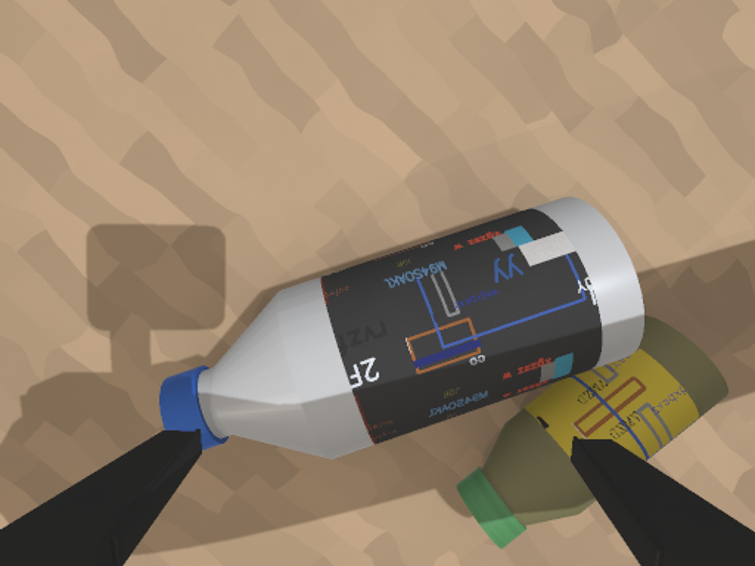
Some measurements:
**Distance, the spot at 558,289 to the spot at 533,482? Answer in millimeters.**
83 mm

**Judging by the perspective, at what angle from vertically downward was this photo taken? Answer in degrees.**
8 deg

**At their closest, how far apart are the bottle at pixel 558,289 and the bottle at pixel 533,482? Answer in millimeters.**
5 mm

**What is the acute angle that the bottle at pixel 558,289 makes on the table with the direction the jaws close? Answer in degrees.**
19 deg

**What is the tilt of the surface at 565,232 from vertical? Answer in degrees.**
44 deg

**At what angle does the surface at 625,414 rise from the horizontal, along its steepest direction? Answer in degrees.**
23 deg

